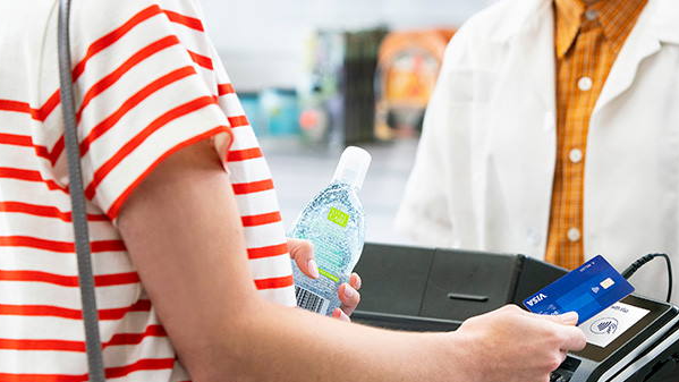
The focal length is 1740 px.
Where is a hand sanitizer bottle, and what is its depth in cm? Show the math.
Location: (332, 234)
Opposite edges: (314, 311), (354, 147)
Apparent size = √((354 - 314)² + (311 - 147)²) = 169 px
True size ≈ 14.6 cm
Distance = focal length · true size / apparent size = 1740 · 14.6 / 169 = 150.3 cm
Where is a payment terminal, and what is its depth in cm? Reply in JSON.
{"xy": [601, 376], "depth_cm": 146.0}
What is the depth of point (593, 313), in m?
1.46
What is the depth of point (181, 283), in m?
1.16
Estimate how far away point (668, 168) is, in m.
2.04
